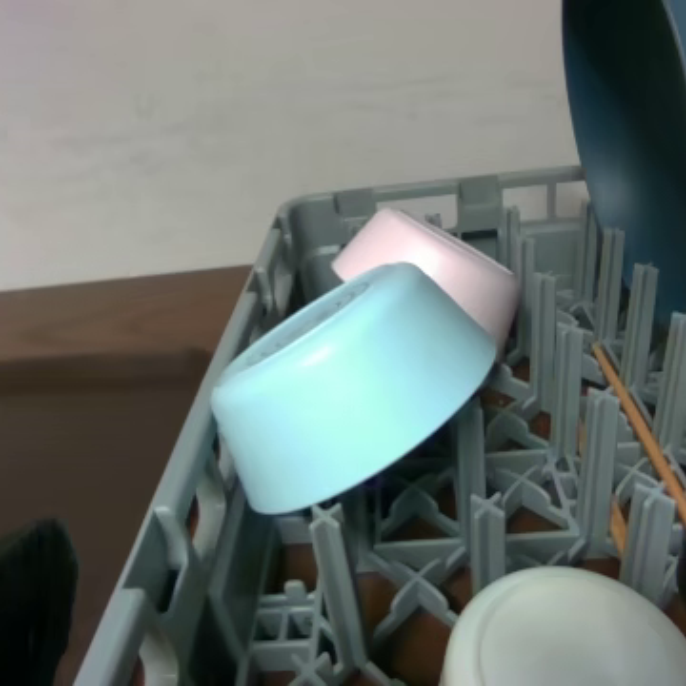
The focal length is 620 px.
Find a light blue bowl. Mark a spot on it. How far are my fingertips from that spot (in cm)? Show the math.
Where the fingertips would meet: at (366, 567), depth ≈ 9.5 cm
Light blue bowl: at (355, 380), depth ≈ 20.5 cm
Forward = object depth - fingertip depth = 20.5 - 9.5 = 11.0 cm
Right of the fingertips ≈ -0.4 cm
Down from the fingertips ≈ -2.2 cm
Straight-line distance = √(forward² + right² + down²) = √(11.0² + (-0.4)² + (-2.2)²) = 11.2 cm
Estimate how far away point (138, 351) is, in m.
0.493
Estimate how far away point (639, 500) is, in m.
0.198
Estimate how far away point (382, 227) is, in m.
0.355
